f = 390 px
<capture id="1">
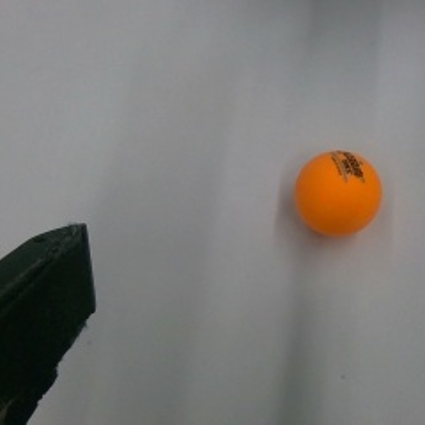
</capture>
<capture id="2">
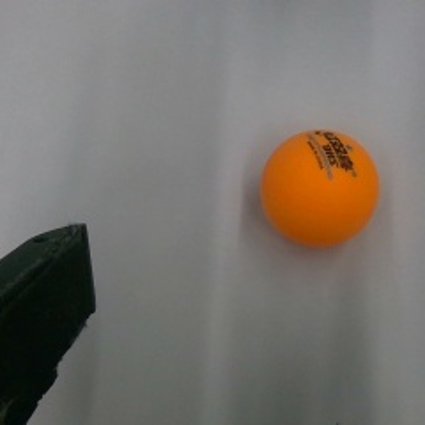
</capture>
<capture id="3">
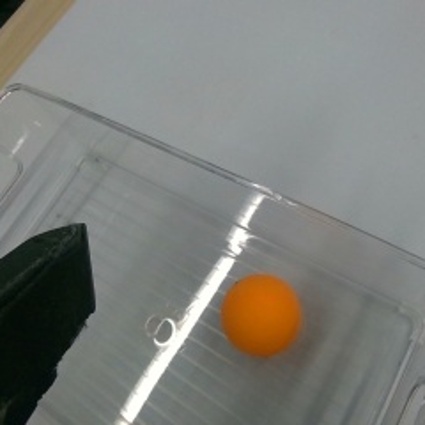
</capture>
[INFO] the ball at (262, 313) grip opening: 0.040 m
